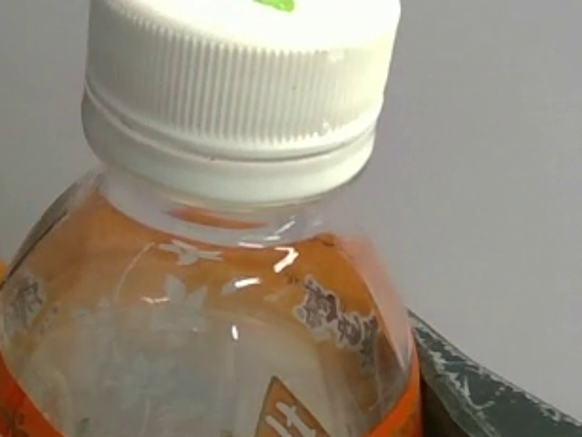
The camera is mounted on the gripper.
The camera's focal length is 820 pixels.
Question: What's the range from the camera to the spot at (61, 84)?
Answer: Its depth is about 41 cm.

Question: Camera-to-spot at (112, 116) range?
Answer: Looks like 9 cm.

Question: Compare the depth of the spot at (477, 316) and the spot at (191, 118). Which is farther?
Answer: The spot at (477, 316), by depth.

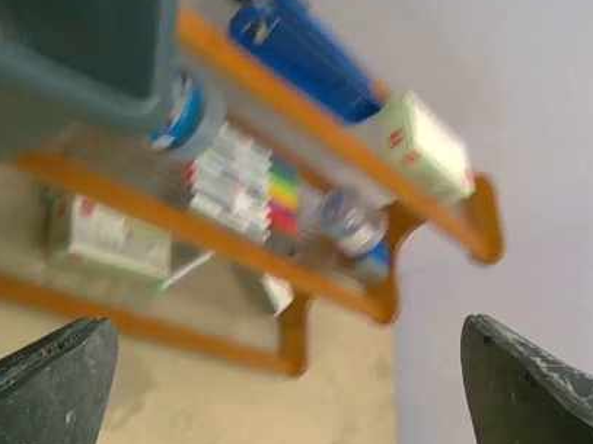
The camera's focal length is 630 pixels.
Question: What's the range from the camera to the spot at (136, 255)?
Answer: Its depth is about 60 cm.

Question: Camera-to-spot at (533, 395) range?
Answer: Looks like 10 cm.

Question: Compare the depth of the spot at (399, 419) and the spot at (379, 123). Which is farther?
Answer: The spot at (399, 419), by depth.

